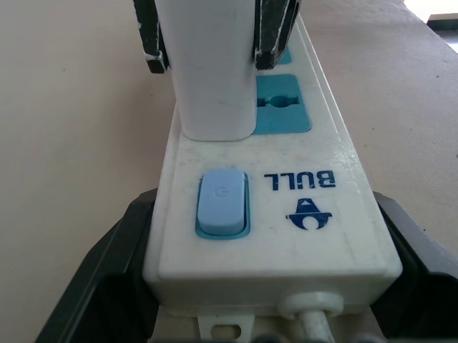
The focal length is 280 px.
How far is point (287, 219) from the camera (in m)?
0.067
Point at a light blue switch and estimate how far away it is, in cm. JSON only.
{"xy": [222, 198], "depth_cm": 6.8}
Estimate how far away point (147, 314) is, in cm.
6.7
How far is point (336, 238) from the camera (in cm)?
6.4
